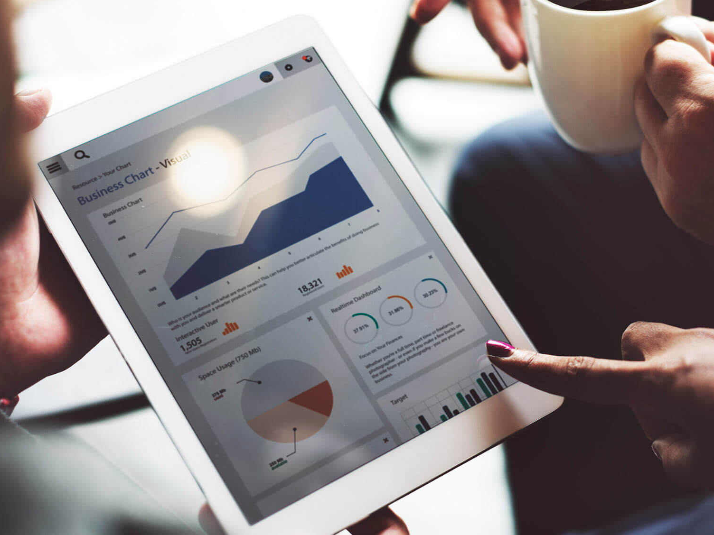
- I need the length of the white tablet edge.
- 0.221 metres
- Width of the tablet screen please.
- 0.137 metres
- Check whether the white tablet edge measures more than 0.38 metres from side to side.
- no
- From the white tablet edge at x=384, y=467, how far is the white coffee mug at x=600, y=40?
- 0.210 metres
